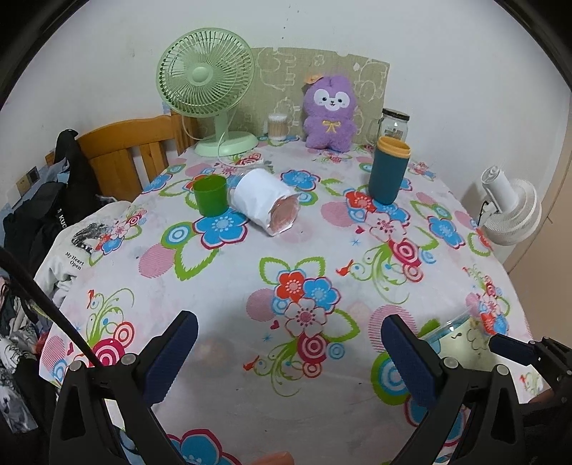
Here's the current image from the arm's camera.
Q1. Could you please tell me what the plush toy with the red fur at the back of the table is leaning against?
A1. The plush toy is actually purple rather than red, and it is leaning against a pale patterned panel.

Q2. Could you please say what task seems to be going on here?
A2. The gripper appears to be held open over a table of household items, perhaps getting ready to pick one up, though no item is clearly being grasped yet.

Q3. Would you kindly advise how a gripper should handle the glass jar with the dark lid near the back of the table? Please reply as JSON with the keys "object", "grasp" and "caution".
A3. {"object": "glass jar with a dark lid", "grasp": "close gently around the body and keep it upright", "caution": "avoid squeezing hard or knocking the neighbouring items, as glass can break"}

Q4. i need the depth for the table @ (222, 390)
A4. 151 millimeters

